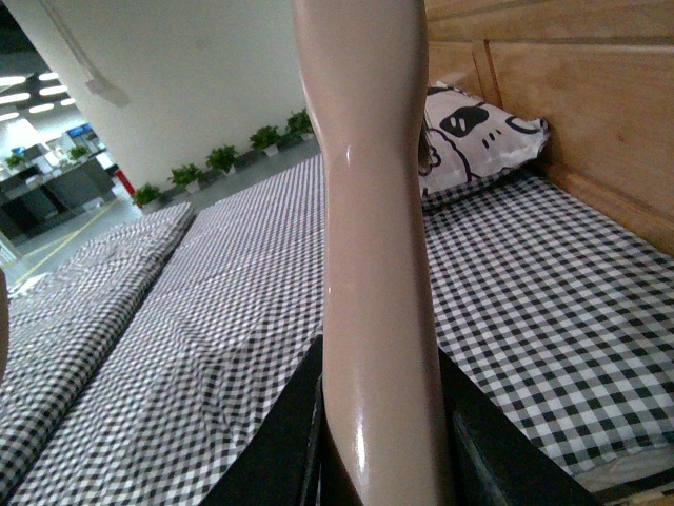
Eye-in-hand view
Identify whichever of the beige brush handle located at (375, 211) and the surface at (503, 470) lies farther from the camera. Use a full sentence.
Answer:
When the beige brush handle located at (375, 211) and the surface at (503, 470) are compared by camera distance, the farther is the beige brush handle located at (375, 211).
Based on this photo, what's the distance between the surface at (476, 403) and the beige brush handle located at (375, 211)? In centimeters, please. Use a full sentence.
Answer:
The beige brush handle located at (375, 211) lies at a distance from the surface at (476, 403) of about 4cm.
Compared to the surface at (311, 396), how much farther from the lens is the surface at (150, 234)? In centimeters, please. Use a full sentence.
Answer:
Taking the surface at (311, 396) as the reference, the surface at (150, 234) is farther away by 141cm.
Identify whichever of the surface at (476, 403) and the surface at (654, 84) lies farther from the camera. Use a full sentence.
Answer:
Between the surface at (476, 403) and the surface at (654, 84), the object deeper in the scene is the surface at (654, 84).
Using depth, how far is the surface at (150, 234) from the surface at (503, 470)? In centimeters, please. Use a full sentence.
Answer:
The straight-line distance between the surface at (150, 234) and the surface at (503, 470) is 159cm.
